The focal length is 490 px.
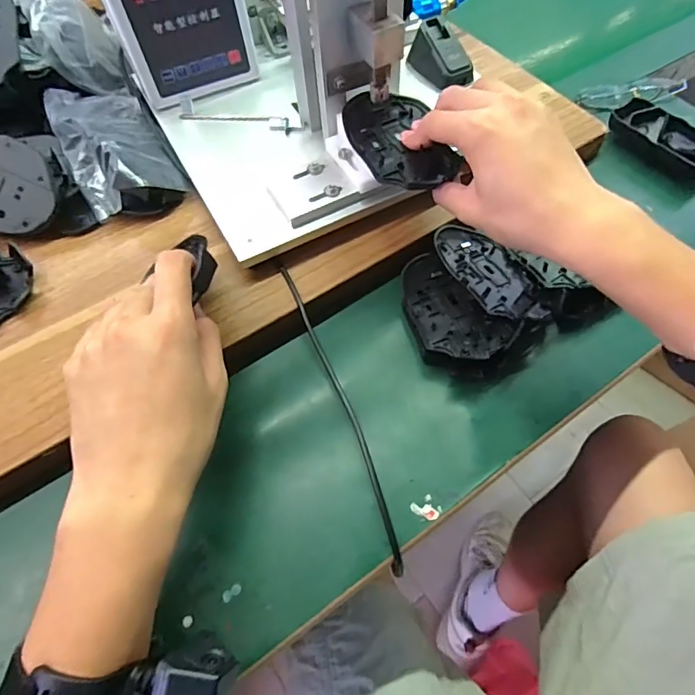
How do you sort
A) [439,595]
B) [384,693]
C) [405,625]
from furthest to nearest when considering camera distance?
[439,595]
[405,625]
[384,693]

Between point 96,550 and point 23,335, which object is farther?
point 23,335

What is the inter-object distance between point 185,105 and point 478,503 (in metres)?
0.940

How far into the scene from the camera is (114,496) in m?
0.250

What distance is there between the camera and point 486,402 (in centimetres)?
36.5

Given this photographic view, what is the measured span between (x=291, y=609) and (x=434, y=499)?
0.367 feet

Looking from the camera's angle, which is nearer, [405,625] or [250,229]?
[250,229]

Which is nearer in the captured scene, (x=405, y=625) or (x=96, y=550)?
(x=96, y=550)

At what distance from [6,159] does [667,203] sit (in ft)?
1.978

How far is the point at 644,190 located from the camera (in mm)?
474

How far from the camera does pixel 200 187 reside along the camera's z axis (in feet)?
1.355

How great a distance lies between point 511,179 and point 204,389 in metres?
0.220

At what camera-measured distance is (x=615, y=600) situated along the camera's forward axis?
1.573 ft

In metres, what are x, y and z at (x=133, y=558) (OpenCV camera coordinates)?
(-0.100, 0.099, 0.242)

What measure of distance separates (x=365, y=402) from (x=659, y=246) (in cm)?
21.8

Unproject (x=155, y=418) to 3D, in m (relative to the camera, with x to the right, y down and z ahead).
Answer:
(-0.098, 0.036, 0.258)

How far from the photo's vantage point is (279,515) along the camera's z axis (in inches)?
13.09

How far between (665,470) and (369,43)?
1.673ft

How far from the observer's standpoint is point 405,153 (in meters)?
0.360

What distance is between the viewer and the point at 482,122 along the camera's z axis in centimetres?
28.4

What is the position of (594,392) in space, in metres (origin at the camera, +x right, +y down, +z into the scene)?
(0.189, 0.034, 0.362)

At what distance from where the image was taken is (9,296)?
38.7 centimetres

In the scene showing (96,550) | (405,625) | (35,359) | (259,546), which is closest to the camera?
(96,550)
